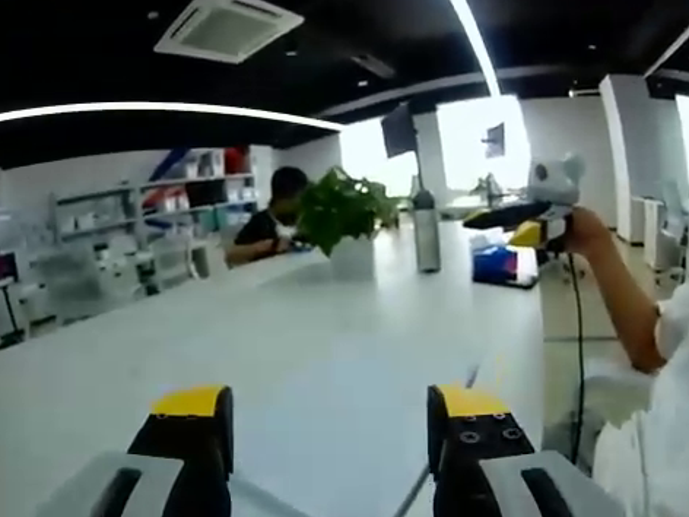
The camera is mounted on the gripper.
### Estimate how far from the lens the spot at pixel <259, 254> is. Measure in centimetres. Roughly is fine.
Depth: 160 centimetres.

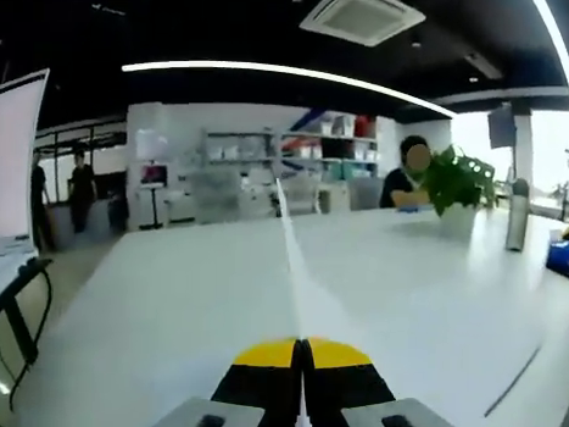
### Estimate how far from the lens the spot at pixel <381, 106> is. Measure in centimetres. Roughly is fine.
Depth: 594 centimetres.

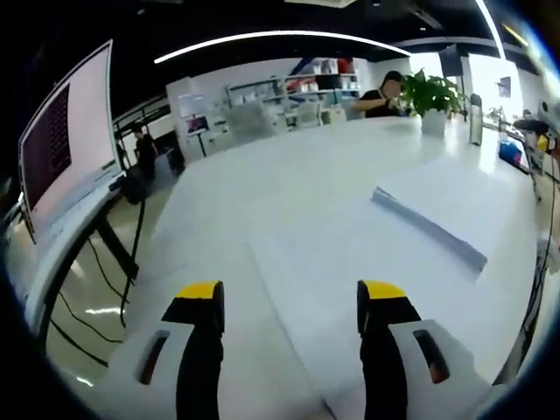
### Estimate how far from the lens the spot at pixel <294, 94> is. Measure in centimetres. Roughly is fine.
Depth: 463 centimetres.

